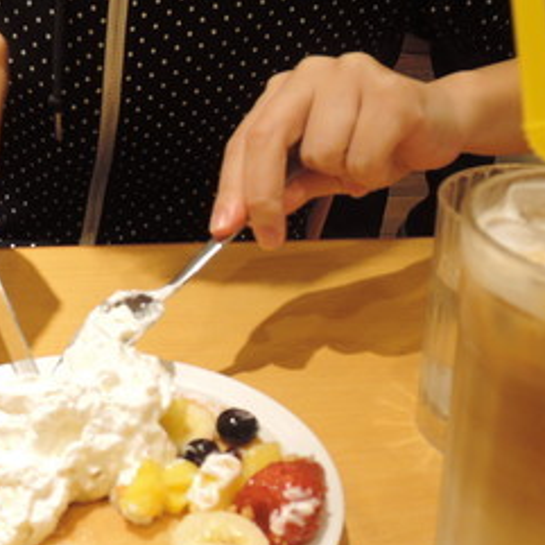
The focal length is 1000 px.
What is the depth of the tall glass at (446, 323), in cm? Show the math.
Endpoints: (488, 164), (425, 437)
True size ≈ 11.3 cm
Size in pixels = √((488 - 425)² + (437 - 164)²) = 280 px
Depth = focal length × true size / size in pixels = 1000 × 11.3 / 280 = 40.4 cm
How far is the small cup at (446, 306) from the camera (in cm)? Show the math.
Endpoints: (481, 165), (421, 432)
True size ≈ 11.0 cm
Size in pixels = √((481 - 421)² + (432 - 165)²) = 274 px
Depth = focal length × true size / size in pixels = 1000 × 11.0 / 274 = 40.1 cm
